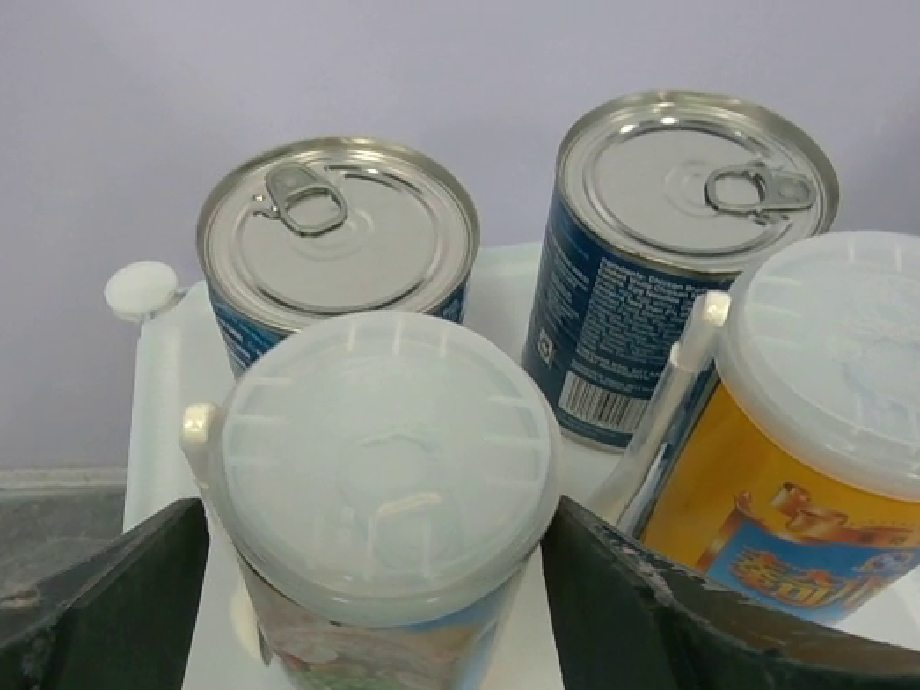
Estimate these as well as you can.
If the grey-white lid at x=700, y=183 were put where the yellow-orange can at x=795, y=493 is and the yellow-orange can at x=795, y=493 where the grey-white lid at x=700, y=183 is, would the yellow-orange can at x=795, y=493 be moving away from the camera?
Yes.
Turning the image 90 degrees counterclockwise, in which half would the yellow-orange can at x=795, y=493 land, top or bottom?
Top.
